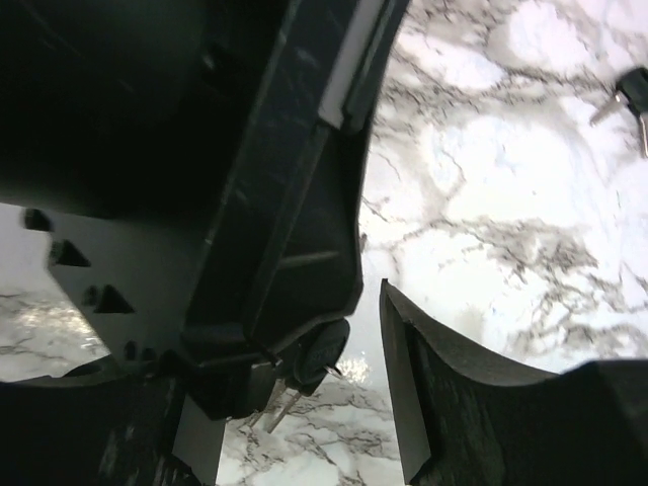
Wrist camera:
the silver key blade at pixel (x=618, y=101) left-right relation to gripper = right
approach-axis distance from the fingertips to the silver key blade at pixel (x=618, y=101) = 16.9 cm
